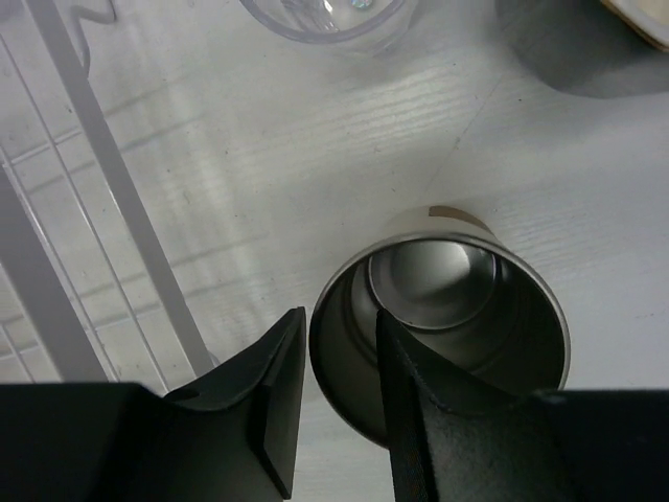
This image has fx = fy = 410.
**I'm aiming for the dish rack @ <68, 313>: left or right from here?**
Left

